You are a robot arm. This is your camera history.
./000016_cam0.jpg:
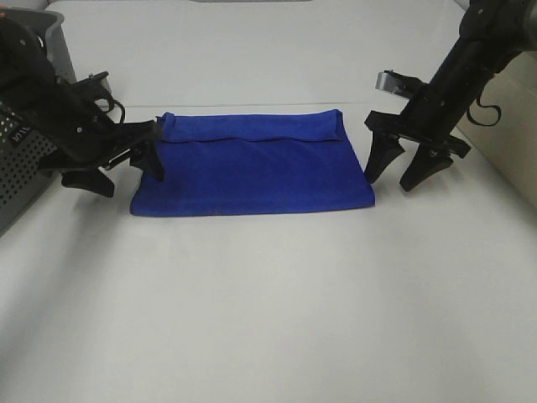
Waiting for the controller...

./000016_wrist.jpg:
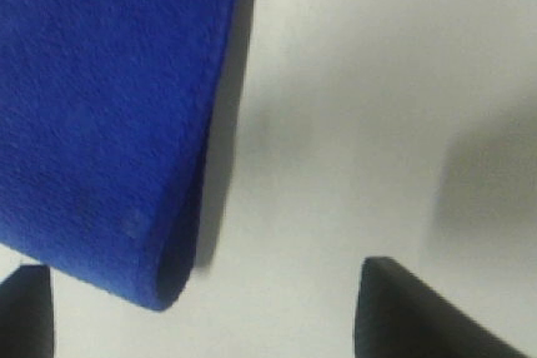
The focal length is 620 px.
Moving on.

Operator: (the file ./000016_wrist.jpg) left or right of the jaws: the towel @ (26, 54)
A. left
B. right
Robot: A. left
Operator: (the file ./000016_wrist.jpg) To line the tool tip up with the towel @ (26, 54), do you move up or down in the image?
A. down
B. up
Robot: B. up
